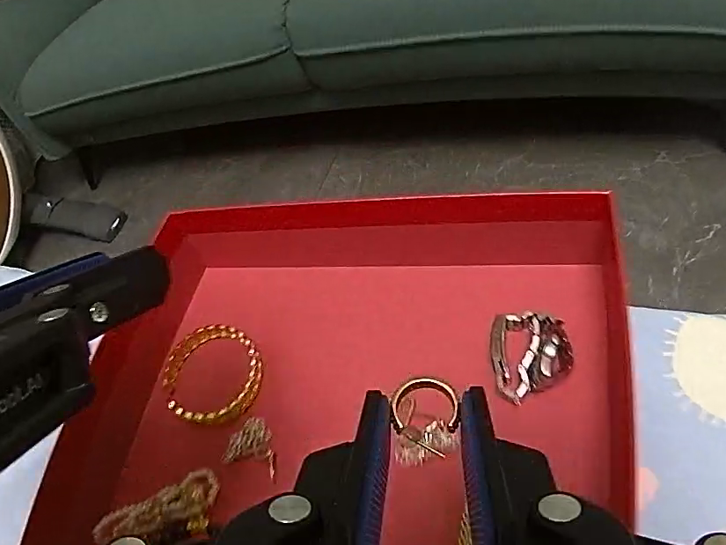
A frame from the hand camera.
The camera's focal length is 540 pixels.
Operator: Tell me if the silver watch would slide into a 7 centimetres opening without touching the sides.
Robot: yes
Operator: Say the depth of the silver watch. Give it in cm. Roughly is fine. Don't use digits.
Robot: twenty-two centimetres
